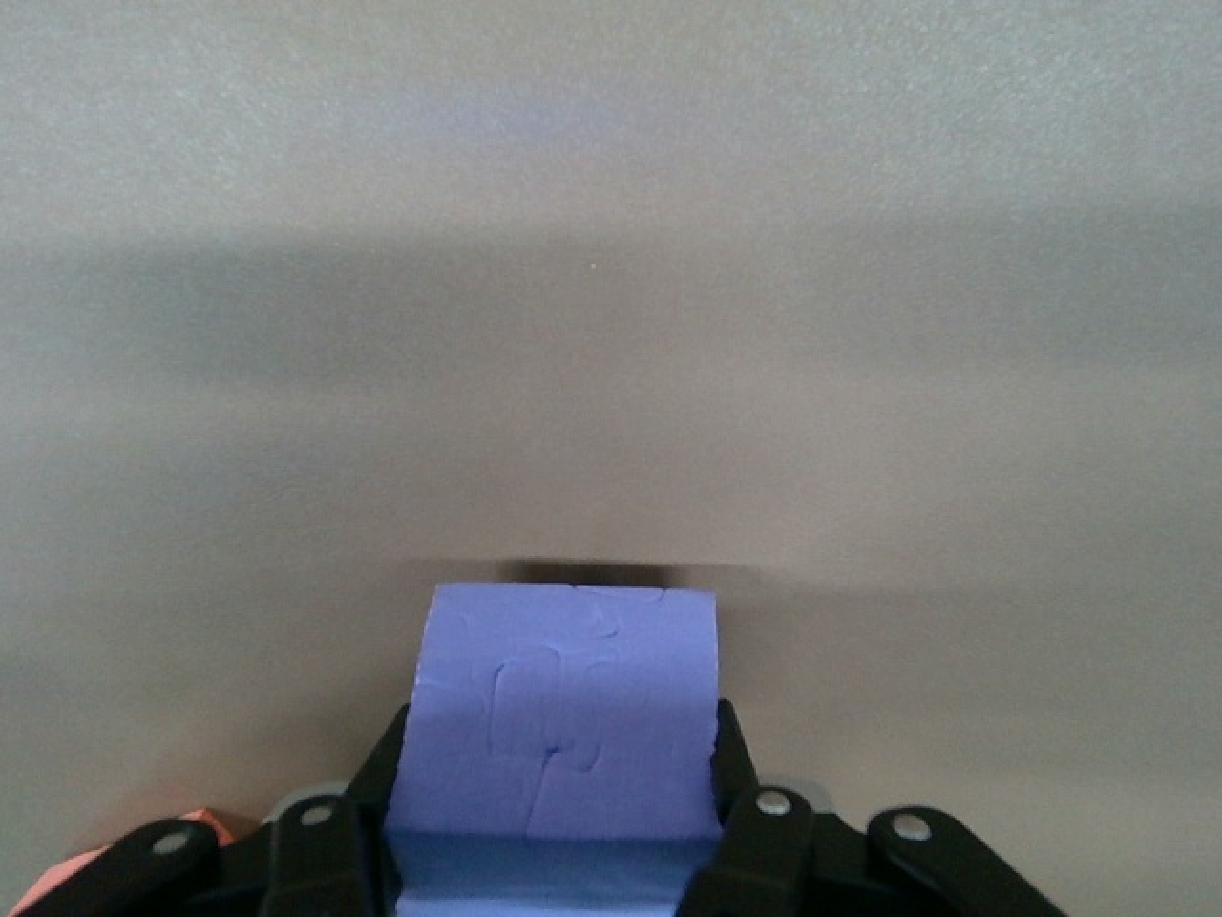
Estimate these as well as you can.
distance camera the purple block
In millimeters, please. Looks like 134 millimetres.
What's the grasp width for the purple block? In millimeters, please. That'd be about 56 millimetres.
